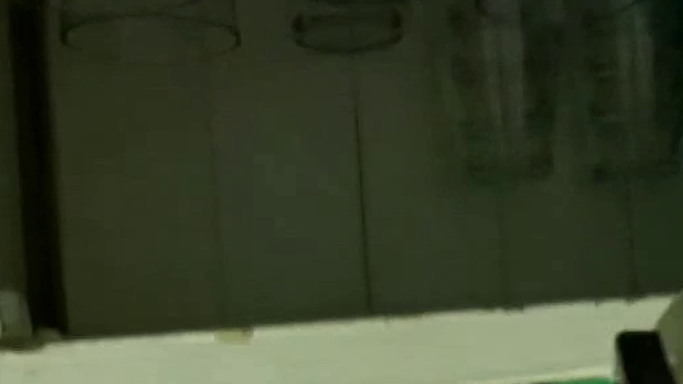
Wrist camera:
Checking the point at x=547, y=344 against the point at x=11, y=18, the farther from the camera turns out to be the point at x=11, y=18.
Checking the point at x=538, y=91 against the point at x=454, y=364, the farther from the camera turns out to be the point at x=538, y=91.
Measured point to point, the point at x=538, y=91 and the point at x=119, y=86 are 23.4 centimetres apart.
distance from the point at x=547, y=344 to the point at x=454, y=364 is roughly 2.7 centimetres
The point at x=560, y=268 and the point at x=11, y=18 sit about 33.7 centimetres from each other.
The estimated depth of the point at x=119, y=86 from the camera is 58.5 centimetres.
